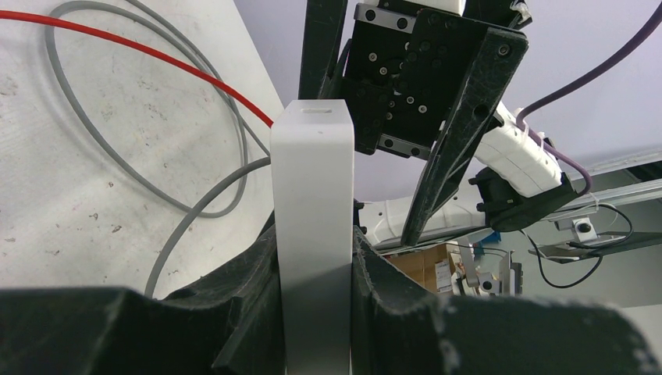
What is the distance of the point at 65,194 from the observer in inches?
11.43

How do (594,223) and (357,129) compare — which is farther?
(594,223)

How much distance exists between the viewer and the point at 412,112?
0.223 m

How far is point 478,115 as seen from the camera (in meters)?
0.186

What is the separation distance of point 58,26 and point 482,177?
556mm

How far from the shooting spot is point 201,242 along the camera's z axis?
1.401 feet

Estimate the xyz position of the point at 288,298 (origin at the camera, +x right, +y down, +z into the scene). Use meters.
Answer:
(-0.013, 0.034, 0.107)

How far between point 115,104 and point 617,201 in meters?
0.992

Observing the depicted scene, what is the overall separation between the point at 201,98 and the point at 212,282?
0.473m

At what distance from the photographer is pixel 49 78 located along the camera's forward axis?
30.3cm

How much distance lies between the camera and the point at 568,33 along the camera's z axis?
0.691 m

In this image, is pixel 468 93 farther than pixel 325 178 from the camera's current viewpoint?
Yes

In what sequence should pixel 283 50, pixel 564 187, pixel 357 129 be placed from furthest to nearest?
pixel 283 50 → pixel 564 187 → pixel 357 129

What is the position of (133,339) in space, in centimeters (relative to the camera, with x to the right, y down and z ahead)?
(-2.2, 1.6, 3.7)

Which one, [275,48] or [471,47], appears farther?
[275,48]

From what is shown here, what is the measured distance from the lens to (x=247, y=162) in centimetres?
56.3

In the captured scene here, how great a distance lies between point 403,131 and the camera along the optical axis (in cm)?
23.2

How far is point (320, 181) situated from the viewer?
0.092 meters

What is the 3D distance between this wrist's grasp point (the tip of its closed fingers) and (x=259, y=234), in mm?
423

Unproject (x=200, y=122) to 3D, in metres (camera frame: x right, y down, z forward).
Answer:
(-0.185, -0.100, 0.484)

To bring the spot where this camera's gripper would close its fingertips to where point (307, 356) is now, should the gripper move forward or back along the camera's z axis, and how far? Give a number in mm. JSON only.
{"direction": "back", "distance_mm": 34}

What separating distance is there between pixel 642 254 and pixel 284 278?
10.951 ft

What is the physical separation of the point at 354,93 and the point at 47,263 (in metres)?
0.274

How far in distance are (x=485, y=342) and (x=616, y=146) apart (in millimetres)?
1052

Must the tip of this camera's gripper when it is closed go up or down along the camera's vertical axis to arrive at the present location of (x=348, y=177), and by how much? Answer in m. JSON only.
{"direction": "up", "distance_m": 0.021}

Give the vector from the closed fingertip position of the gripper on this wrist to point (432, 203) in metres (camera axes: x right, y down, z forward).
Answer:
(0.061, -0.011, 0.031)

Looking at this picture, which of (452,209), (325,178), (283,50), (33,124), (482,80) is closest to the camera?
(325,178)
